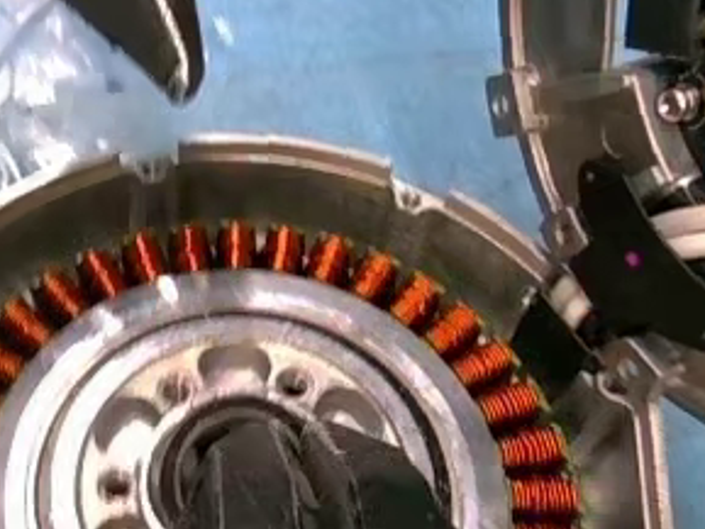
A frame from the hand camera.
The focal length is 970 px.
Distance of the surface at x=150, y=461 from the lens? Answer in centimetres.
~10.5 centimetres
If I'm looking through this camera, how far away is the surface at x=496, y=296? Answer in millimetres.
~129 millimetres
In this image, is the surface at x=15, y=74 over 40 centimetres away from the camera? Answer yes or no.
No
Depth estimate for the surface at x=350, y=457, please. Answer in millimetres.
~95 millimetres
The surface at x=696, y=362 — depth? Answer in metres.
~0.111 metres
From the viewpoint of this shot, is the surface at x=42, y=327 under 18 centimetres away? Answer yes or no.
Yes
